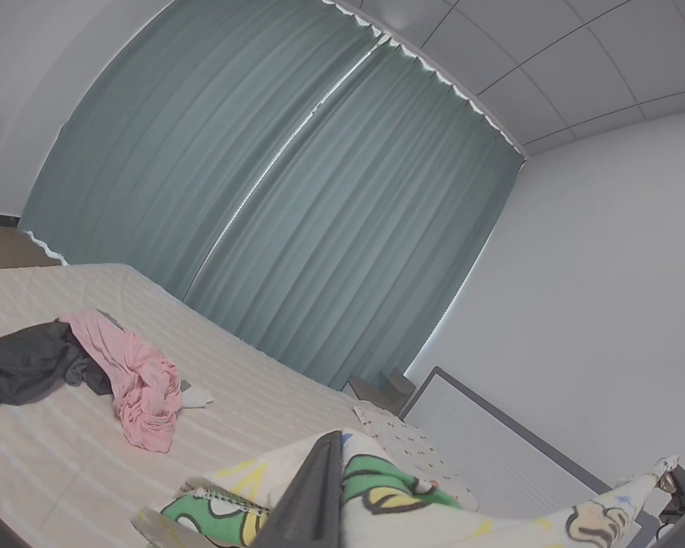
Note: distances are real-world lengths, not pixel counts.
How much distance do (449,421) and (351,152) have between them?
1.778 meters

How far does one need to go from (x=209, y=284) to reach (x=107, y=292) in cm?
73.5

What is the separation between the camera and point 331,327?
175.7 centimetres

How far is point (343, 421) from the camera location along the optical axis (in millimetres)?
1113

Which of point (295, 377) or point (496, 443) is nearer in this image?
point (496, 443)

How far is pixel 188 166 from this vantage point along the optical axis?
59.21 inches

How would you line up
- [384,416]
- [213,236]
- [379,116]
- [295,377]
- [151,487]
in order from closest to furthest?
[151,487] < [384,416] < [295,377] < [213,236] < [379,116]

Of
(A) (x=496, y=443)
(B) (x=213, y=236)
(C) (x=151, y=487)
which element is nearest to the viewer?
(C) (x=151, y=487)

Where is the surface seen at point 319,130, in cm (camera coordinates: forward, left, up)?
(166.8, 15.4, 97.9)

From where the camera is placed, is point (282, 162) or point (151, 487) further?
point (282, 162)

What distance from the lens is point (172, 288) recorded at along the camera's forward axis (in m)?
1.511

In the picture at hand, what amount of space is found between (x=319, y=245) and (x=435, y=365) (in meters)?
1.134

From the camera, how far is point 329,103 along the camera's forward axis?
1.670 metres

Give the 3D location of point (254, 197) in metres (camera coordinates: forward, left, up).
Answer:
(1.607, 0.562, 0.495)

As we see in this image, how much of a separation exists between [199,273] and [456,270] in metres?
1.846

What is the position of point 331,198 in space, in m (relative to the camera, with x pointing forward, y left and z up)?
(1.712, 0.071, 0.501)

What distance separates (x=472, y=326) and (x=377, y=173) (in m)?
1.217

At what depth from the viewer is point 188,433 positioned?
1.710 feet

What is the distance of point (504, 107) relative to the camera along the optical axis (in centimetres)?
177.3

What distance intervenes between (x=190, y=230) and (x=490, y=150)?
241.0 centimetres

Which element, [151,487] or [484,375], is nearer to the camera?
[151,487]

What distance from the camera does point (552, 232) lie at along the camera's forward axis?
4.547ft

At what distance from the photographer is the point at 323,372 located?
69.08 inches
